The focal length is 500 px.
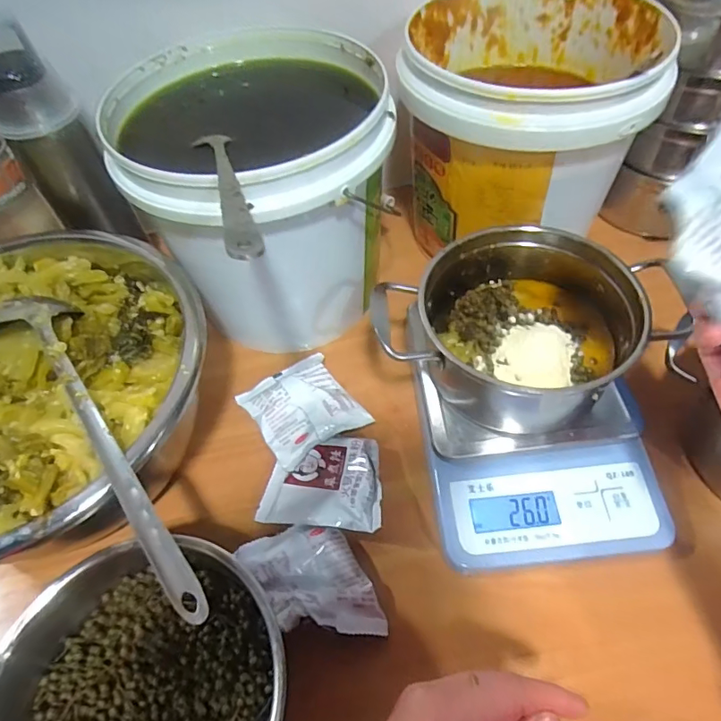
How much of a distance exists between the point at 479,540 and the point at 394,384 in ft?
0.503

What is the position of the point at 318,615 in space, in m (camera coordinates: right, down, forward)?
(-0.027, 0.161, 0.315)

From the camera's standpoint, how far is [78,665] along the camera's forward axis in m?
0.294

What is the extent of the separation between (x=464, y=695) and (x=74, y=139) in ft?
1.571

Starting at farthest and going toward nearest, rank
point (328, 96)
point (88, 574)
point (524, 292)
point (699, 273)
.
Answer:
point (328, 96)
point (524, 292)
point (88, 574)
point (699, 273)

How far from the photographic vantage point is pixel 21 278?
40.6 cm

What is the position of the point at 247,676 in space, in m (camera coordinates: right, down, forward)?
(-0.067, 0.186, 0.293)

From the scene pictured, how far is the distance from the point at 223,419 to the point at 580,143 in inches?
13.99

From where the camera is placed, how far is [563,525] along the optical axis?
347 mm

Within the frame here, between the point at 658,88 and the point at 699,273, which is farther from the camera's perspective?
the point at 658,88

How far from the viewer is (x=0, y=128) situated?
1.230 feet

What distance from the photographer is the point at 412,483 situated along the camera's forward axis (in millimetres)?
388

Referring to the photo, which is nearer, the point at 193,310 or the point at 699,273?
the point at 699,273

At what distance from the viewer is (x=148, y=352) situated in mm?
372

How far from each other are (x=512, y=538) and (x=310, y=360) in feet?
0.721

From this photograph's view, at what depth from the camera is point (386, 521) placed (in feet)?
1.216

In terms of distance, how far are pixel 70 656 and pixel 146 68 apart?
1.384 ft

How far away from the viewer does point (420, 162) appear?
1.478 feet

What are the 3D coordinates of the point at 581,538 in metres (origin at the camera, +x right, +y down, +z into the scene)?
(0.152, 0.122, 0.342)

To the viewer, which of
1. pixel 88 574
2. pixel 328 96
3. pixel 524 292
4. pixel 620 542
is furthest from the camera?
pixel 328 96

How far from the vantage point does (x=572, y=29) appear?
18.26 inches

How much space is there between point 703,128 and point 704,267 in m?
0.331

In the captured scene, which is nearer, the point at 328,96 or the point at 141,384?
the point at 141,384
